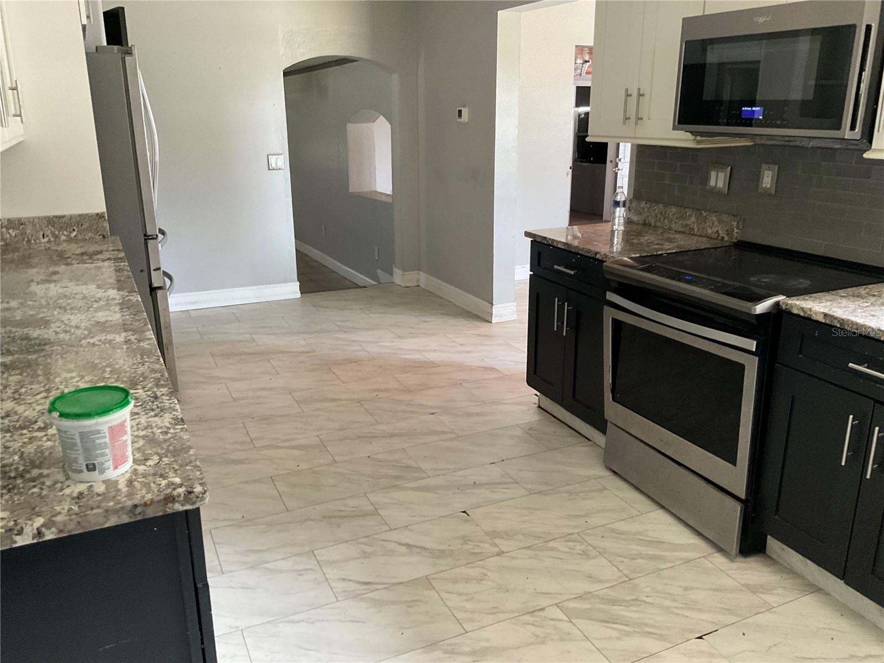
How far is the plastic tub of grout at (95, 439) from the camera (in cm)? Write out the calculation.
Edge pixels: (90, 386), (90, 482)
Physical size ≈ 16.9 cm
Size in the image = 482 − 386 = 96 px
Focal length ≈ 740 px
Distance from the camera = focal length × physical size ÷ size in the image = 740 × 16.9 ÷ 96 = 130.3 cm
